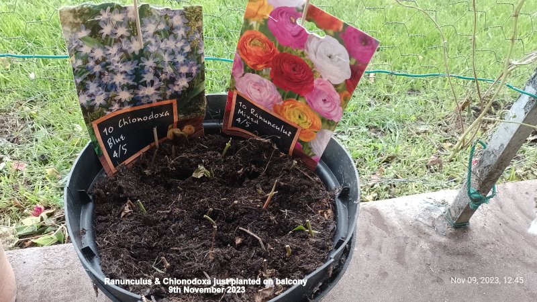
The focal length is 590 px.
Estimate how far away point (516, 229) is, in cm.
78.6
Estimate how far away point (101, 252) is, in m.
0.568
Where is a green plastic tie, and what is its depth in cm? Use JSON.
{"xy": [472, 191], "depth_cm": 71.6}
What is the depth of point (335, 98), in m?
0.587
